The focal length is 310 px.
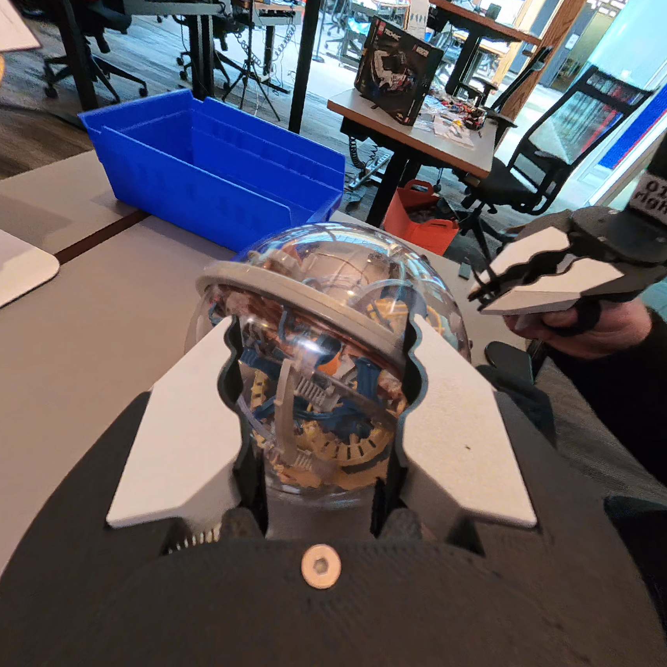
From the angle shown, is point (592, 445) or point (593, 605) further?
point (592, 445)

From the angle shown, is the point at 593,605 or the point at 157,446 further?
the point at 157,446

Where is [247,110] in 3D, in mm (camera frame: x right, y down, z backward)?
(-776, -1957, -2863)

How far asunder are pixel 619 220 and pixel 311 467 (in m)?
0.306

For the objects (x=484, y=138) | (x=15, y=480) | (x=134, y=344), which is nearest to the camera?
(x=15, y=480)

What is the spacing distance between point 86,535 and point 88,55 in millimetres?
3308

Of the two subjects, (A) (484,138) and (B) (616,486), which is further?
(A) (484,138)

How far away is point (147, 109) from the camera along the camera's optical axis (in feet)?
1.500

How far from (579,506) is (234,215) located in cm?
42.0

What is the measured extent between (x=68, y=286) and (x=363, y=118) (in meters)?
1.424

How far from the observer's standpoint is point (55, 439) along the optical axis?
0.794ft

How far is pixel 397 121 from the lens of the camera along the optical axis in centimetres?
147.2

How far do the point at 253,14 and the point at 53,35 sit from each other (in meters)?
2.005

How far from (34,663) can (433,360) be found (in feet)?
0.336

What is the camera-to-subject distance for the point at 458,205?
2745 mm

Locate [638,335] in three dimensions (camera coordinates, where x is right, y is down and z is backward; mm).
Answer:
(255, 3, -274)

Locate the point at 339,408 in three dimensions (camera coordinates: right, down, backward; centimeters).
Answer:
(0.2, 3.6, -14.4)

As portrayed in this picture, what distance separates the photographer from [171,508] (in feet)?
0.191

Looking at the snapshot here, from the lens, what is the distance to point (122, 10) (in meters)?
1.572

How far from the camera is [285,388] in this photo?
13.9 cm

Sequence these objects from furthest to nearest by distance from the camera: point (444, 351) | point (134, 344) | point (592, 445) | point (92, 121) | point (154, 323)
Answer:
point (592, 445) → point (92, 121) → point (154, 323) → point (134, 344) → point (444, 351)

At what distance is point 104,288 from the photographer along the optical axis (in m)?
0.350

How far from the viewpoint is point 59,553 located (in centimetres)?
5.1
